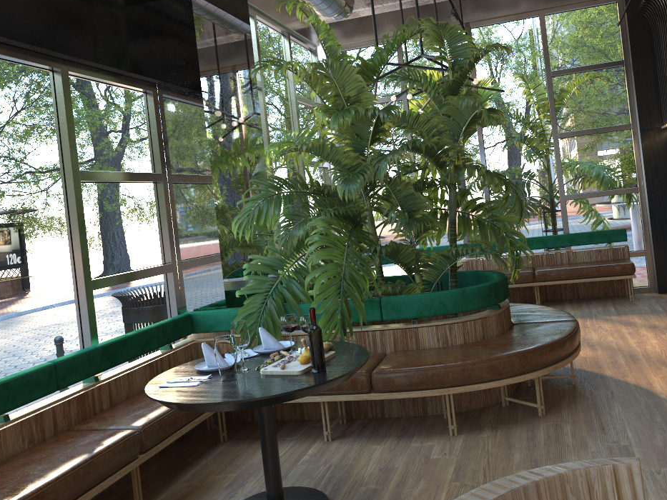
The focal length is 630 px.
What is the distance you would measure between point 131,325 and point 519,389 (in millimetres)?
2844

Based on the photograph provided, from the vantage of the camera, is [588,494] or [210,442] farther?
[210,442]

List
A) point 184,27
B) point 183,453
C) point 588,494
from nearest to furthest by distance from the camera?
point 588,494
point 183,453
point 184,27

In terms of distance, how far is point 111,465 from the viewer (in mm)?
3277

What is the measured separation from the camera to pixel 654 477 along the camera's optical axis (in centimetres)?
312

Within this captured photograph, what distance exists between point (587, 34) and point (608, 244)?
2731 millimetres

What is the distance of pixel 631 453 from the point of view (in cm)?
342

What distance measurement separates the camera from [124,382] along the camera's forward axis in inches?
165

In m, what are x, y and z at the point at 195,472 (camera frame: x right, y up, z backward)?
(-0.83, -1.35, -4.05)

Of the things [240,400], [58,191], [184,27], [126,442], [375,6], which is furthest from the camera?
[375,6]

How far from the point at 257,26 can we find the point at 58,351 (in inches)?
169

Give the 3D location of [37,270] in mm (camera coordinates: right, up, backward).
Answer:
(-1707, -111, -3835)

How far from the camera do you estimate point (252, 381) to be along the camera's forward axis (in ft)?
9.86

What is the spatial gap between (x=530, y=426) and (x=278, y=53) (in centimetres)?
532

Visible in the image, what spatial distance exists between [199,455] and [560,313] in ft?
9.35

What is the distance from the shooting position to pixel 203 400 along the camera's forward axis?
2807 mm

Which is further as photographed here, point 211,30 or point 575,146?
point 575,146

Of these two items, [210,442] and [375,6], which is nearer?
[210,442]

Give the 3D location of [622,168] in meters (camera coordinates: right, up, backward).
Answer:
(3.69, 1.03, -7.83)

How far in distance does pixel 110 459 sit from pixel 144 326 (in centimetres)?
157

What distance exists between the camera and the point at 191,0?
4836mm

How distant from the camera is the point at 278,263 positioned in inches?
190

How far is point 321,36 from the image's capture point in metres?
5.19
